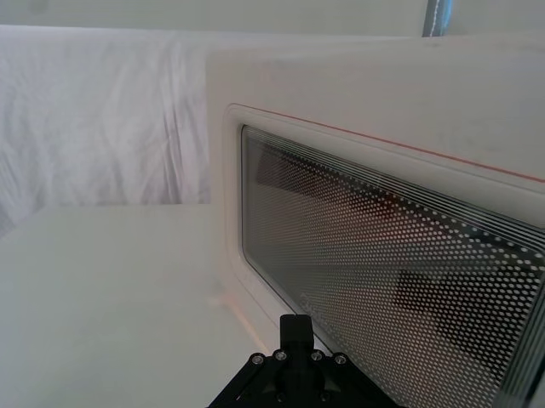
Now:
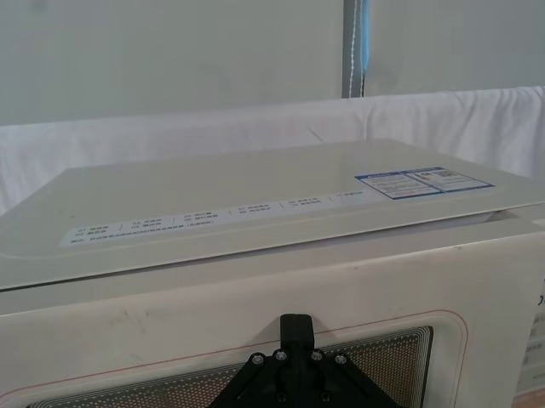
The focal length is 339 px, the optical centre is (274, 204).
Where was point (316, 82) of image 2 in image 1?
[399, 35]
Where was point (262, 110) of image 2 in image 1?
[363, 38]
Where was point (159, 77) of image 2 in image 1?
[270, 19]
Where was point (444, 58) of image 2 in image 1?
[521, 22]
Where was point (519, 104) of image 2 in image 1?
out of view
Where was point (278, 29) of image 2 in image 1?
out of view
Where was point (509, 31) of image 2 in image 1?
out of view
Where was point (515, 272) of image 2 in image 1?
out of view
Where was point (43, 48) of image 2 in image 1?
out of view
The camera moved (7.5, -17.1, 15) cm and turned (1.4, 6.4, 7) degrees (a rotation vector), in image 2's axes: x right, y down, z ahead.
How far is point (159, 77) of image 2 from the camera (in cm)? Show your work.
In image 1: (270, 19)
Lens distortion: small
Without the rotation = (270, 19) rotated by (-1.4, -6.4, -7) degrees = (210, 32)
Disparity in x = 210 - 159 = 51 px
Pixels from centre = 210 - 274 = -64 px
Depth = (focal length * move right - pixels from centre * move ahead) / disparity = (339 * 7.5 - (-64) * 15) / 51 = (2542.5 - (-960)) / 51 = 3502.5 / 51 = 68.7 cm
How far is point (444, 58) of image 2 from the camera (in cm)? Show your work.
In image 1: (521, 22)
Lens distortion: small
Without the rotation = (521, 22) rotated by (-1.4, -6.4, -7) degrees = (444, 20)
Disparity in y = 20 - 58 = -38 px
Pixels from centre = 20 - 204 = -184 px
Depth = (focal length * move down - pixels from centre * move ahead) / disparity = (339 * (-17.1) - (-184) * 15) / (-38) = (-5796.9 - (-2760)) / (-38) = -3036.9 / (-38) = 79.9 cm
